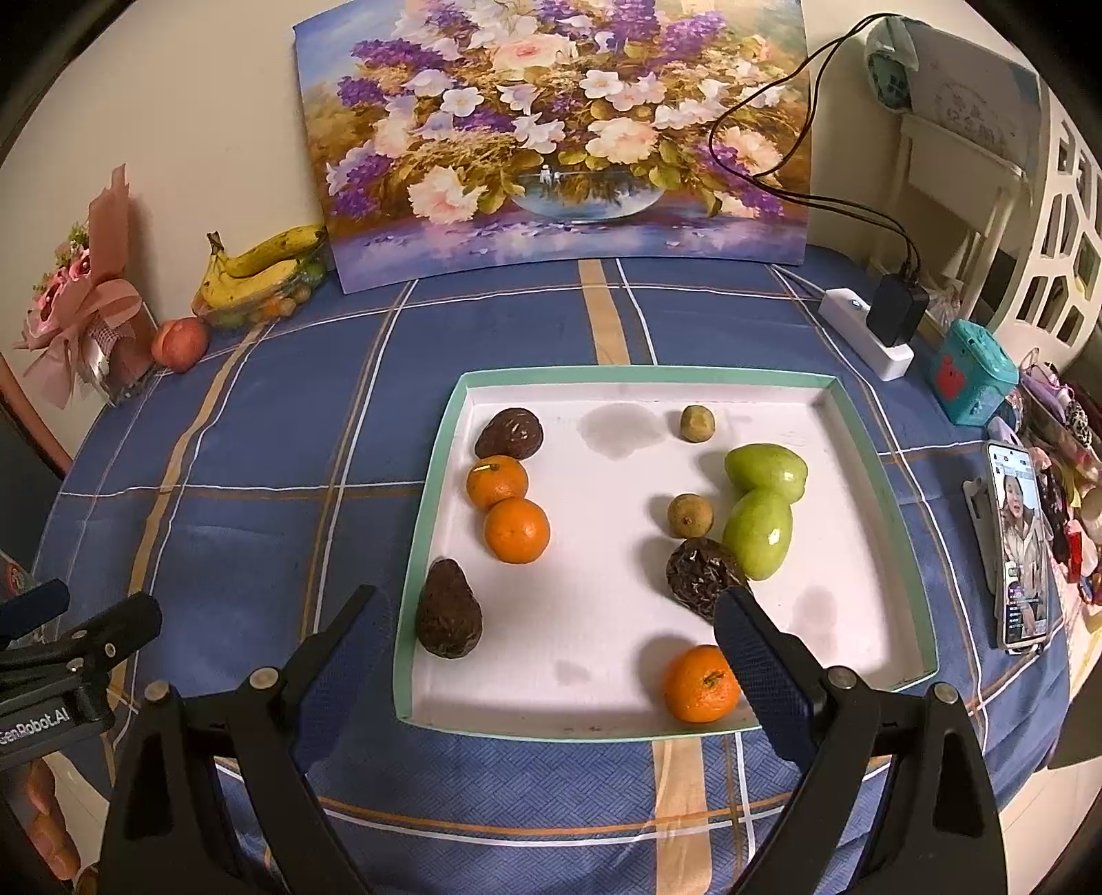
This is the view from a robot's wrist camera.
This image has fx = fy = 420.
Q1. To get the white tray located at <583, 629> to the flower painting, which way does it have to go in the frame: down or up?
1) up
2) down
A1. 1

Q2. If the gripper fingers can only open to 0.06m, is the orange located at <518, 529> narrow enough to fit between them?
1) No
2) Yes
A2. 2

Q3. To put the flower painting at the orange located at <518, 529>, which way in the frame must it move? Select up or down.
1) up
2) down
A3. 2

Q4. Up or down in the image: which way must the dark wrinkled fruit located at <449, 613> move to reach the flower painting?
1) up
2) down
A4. 1

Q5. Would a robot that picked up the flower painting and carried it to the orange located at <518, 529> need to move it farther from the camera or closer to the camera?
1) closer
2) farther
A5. 1

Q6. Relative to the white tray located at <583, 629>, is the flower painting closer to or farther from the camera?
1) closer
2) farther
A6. 2

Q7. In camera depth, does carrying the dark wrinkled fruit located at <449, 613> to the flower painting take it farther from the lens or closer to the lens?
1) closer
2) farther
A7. 2

